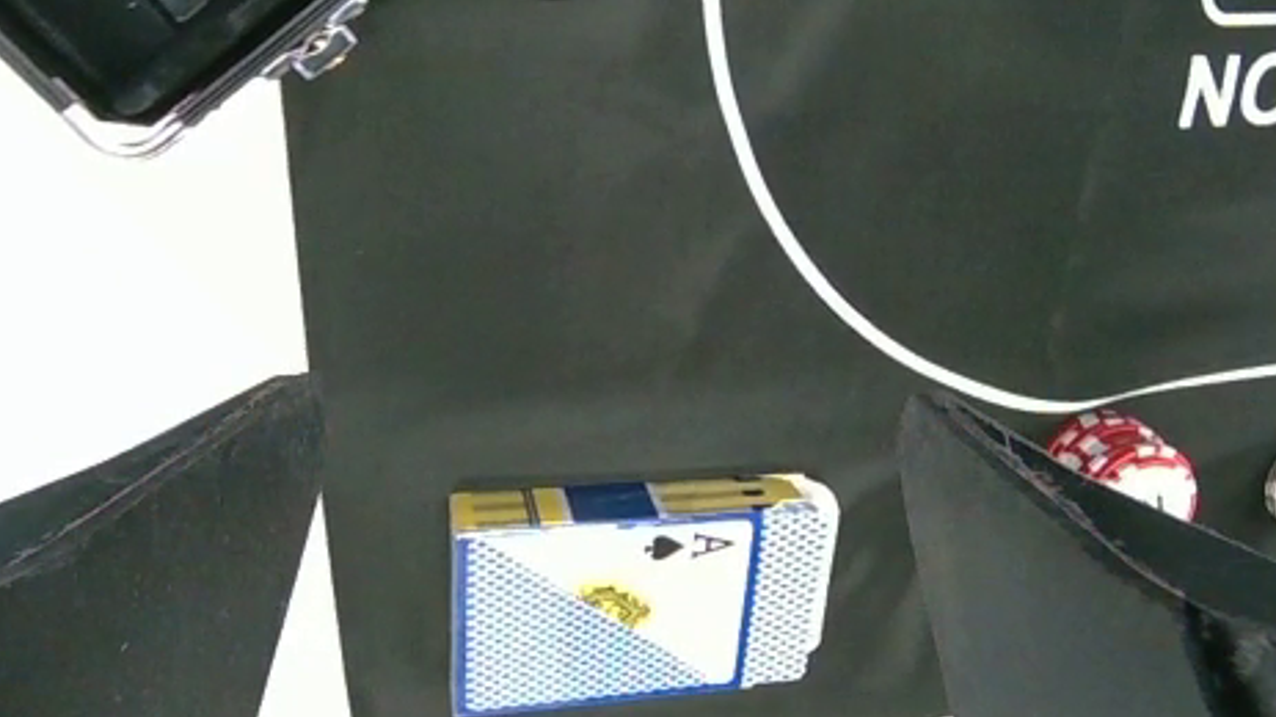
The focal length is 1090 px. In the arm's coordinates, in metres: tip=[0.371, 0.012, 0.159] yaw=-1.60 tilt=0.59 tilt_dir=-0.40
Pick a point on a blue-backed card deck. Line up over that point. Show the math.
Blue-backed card deck: pixel (599, 591)
Spot straight below the gripper: (497, 168)
Gap right in the image ~ 0.023 m
Gap up in the image ~ -0.123 m
Image right, in the arm's axes = (cos(yaw), sin(yaw)) = (cos(-1.60), sin(-1.60)) = (-0.029, -1.000)
Image up, in the arm's axes = (-sin(yaw), cos(yaw)) = (1.000, -0.029)
Move = gap right * image right + gap up * image up = 0.023 * (-0.029, -1.000) + (-0.123) * (1.000, -0.029) = (-0.124, -0.019) m
New position = tip + move = (0.371, 0.012) + (-0.124, -0.019) = (0.247, -0.007) m
Length of the move = sqrt((-0.124)**2 + (-0.019)**2) = 0.125 m
Lined up already (within 0.02 m)? 0.125 >= 0.02, so no
